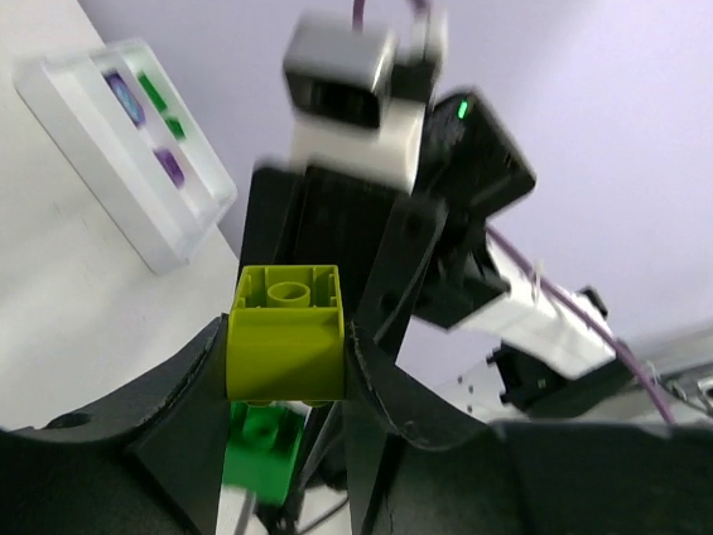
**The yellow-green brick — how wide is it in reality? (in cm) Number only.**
3.0

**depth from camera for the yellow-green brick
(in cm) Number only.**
13.4

